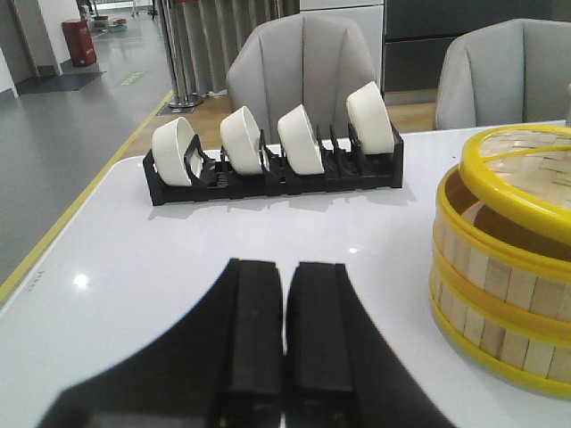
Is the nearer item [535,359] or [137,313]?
[535,359]

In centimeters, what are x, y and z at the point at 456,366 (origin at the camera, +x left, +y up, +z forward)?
(-15.2, -15.5, 39.5)

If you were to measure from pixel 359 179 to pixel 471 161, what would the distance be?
0.32m

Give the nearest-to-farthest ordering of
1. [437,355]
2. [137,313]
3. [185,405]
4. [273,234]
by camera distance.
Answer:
[185,405] → [437,355] → [137,313] → [273,234]

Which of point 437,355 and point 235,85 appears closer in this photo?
point 437,355

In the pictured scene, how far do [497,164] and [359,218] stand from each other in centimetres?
25.6

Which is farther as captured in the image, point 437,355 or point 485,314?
point 437,355

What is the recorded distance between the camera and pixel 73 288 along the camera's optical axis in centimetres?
53.7

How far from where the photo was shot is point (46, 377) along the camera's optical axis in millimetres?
420

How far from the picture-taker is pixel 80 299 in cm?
51.9

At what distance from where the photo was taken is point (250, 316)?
0.09 metres

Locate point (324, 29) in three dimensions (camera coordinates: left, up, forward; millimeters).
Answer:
(-121, 525, 1403)

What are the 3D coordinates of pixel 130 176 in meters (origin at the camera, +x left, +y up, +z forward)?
(0.289, 0.034, 0.814)

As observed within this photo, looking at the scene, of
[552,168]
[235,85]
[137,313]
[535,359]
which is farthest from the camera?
[235,85]

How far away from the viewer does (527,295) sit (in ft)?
1.10

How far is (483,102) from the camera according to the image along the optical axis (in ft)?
3.29

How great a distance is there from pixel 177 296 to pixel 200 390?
1.526 feet

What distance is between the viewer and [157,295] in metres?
0.51

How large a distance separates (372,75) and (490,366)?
3.525ft

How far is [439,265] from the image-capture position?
0.42 meters

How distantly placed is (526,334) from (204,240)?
1.321 feet

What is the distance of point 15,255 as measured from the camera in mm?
2073

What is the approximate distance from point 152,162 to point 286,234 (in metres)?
0.25
